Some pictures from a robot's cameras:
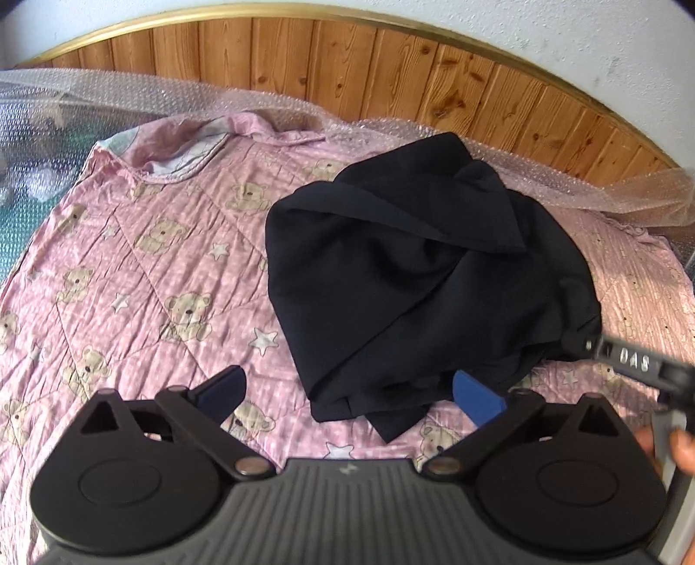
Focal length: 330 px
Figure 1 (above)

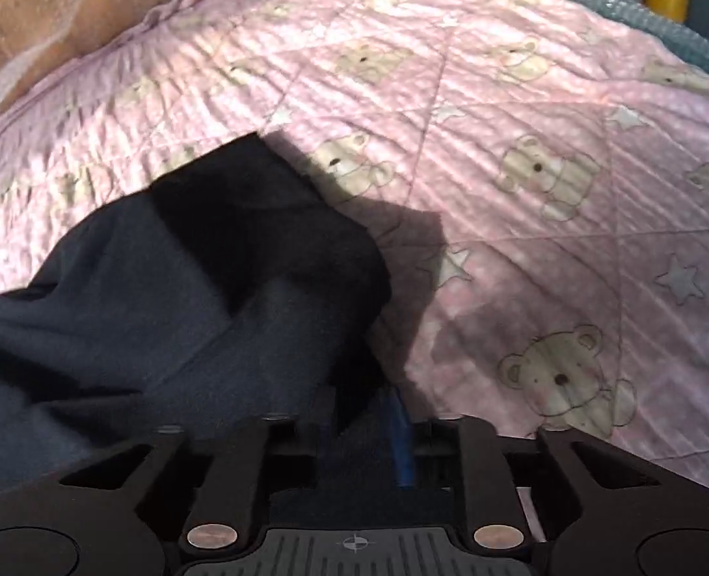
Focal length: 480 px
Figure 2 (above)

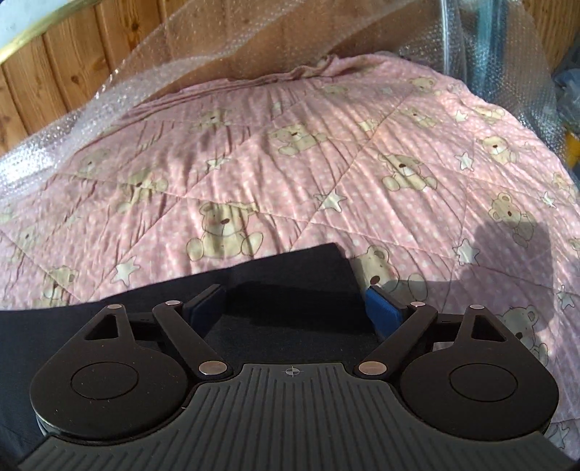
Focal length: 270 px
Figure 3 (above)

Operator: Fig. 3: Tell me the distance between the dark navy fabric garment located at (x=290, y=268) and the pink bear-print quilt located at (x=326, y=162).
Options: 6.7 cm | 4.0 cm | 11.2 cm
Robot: 11.2 cm
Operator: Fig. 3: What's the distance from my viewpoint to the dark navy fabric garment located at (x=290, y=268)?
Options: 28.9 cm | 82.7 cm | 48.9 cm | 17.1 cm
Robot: 17.1 cm
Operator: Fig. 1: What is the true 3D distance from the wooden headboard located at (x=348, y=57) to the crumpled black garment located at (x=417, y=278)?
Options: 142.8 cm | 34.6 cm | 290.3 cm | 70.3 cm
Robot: 34.6 cm
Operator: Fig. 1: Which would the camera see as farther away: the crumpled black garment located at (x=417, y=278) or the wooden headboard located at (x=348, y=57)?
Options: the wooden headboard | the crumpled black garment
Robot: the wooden headboard
